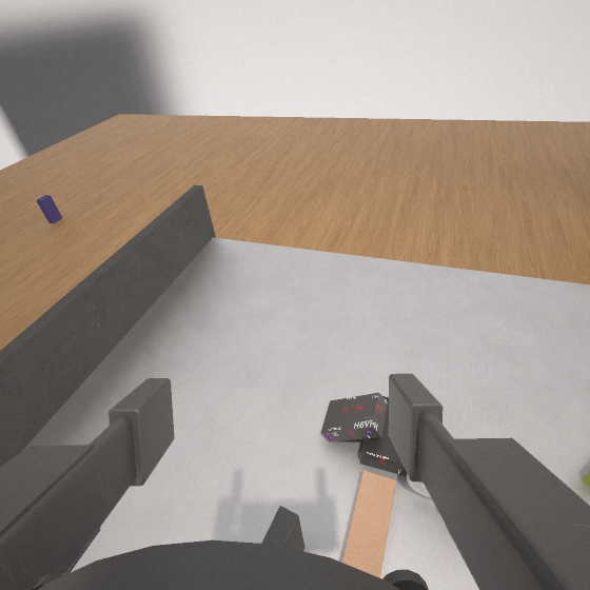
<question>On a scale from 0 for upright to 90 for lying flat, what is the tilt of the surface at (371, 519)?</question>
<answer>90°</answer>
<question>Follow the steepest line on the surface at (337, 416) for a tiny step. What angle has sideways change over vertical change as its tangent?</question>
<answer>56°</answer>
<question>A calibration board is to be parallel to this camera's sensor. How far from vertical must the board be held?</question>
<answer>41°</answer>
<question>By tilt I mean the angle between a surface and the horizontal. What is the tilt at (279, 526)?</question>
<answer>0°</answer>
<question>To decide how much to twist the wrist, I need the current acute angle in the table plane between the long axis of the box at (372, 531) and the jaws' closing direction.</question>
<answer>69°</answer>
